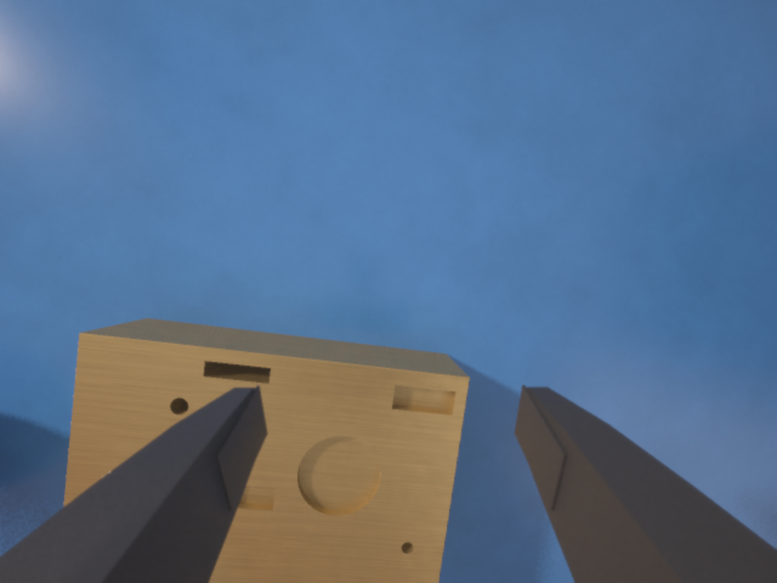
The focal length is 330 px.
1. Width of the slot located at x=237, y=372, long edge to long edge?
About 0.3 inches.
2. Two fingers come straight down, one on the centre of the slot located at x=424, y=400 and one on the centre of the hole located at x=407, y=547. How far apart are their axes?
About 3.3 inches.
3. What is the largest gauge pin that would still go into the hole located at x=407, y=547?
About 0.3 inches.
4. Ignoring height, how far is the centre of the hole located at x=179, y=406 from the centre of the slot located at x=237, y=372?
About 1.3 inches.
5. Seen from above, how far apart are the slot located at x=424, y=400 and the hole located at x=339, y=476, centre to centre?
About 2.4 inches.
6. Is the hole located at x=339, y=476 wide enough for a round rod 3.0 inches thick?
No.
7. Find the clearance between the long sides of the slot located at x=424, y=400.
About 0.5 inches.
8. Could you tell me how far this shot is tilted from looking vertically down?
About 6 deg.
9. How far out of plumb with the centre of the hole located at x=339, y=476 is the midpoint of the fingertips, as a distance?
About 2.9 inches.
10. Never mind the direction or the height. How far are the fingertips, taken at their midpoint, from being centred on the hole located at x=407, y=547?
About 4.6 inches.
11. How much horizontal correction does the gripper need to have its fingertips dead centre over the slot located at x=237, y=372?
About 2.9 inches.
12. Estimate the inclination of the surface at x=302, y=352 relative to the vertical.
About 1 deg.
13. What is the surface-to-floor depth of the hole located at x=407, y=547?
About 0.2 inches.
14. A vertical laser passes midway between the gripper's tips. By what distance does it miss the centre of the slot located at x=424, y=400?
About 1.6 inches.
